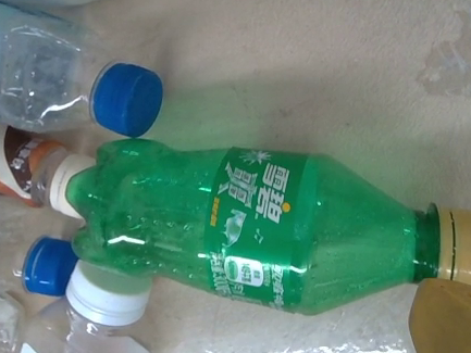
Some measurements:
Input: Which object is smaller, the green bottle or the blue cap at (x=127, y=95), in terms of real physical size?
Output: blue cap
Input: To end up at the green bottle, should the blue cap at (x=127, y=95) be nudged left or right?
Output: right
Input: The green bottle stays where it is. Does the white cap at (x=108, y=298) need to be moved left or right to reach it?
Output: right
